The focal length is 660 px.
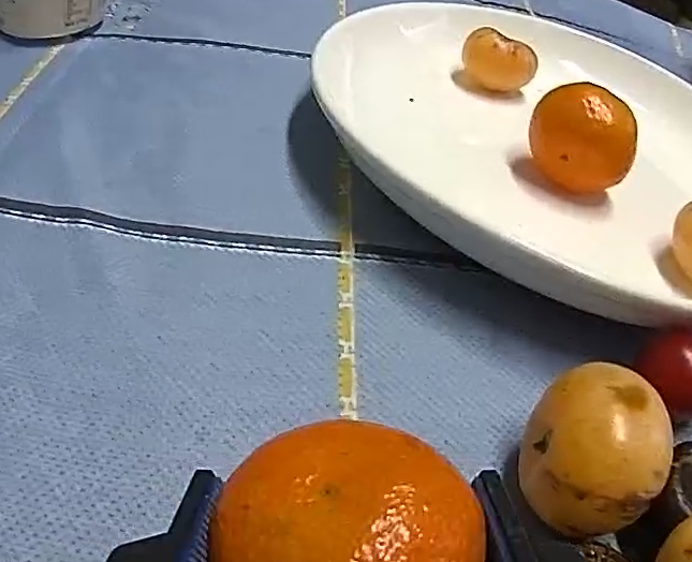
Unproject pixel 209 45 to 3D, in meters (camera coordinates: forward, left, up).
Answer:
(0.347, 0.076, 0.132)

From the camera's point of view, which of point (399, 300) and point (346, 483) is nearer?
point (346, 483)

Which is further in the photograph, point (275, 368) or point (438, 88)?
point (438, 88)

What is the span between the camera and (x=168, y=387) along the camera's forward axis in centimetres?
17.8

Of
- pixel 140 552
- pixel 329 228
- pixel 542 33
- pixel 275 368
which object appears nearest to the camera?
pixel 140 552

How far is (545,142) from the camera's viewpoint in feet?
0.88

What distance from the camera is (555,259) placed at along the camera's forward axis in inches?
7.49

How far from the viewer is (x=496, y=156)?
295mm

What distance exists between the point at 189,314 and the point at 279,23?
249mm

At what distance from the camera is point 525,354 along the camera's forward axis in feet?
0.70

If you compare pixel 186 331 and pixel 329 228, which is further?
pixel 329 228

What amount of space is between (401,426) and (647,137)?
260mm

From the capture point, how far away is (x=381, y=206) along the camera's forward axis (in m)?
0.26

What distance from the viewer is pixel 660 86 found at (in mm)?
360

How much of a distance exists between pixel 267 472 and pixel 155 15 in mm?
347

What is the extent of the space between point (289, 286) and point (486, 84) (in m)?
0.19

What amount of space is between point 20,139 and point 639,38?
503 millimetres

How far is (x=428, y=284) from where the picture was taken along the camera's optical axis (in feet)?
0.75

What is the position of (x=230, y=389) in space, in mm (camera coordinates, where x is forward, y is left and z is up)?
(182, 33, -30)

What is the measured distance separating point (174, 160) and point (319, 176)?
59 mm

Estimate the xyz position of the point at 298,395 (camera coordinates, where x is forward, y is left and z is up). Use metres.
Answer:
(0.185, 0.013, -0.032)

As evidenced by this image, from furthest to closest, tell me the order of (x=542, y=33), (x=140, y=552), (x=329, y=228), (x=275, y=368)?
1. (x=542, y=33)
2. (x=329, y=228)
3. (x=275, y=368)
4. (x=140, y=552)

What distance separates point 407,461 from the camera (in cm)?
10.1
